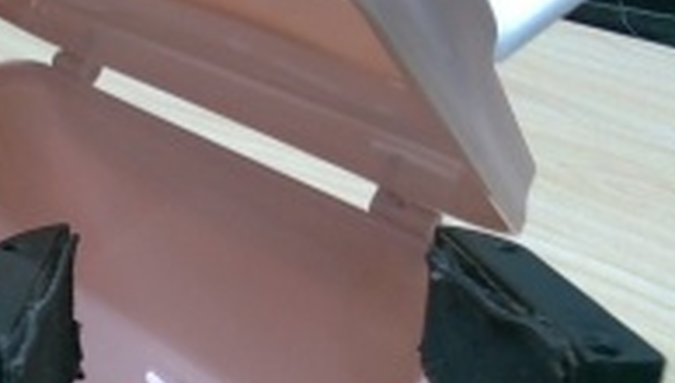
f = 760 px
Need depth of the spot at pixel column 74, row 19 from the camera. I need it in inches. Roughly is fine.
Somewhere near 11 inches.
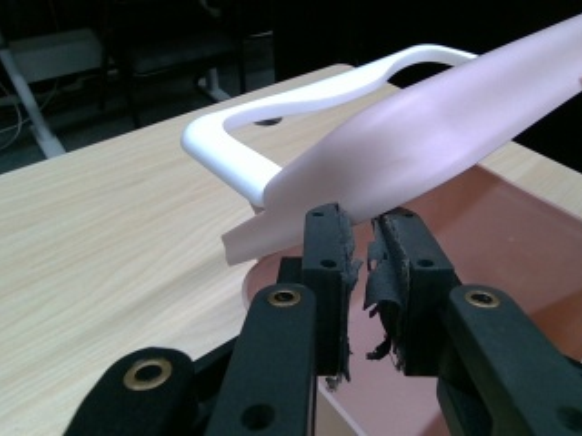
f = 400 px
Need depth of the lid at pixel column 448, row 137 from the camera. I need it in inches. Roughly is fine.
Somewhere near 3 inches.
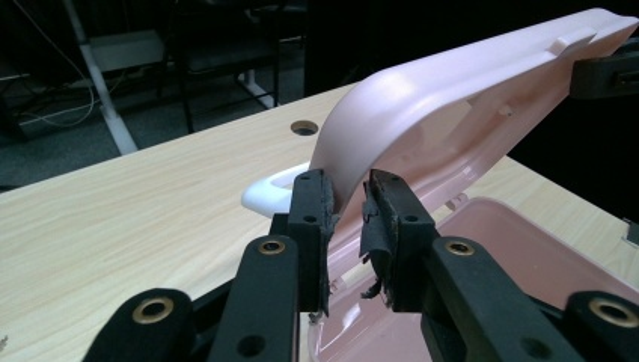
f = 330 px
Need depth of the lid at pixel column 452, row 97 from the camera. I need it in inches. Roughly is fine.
Somewhere near 4 inches.
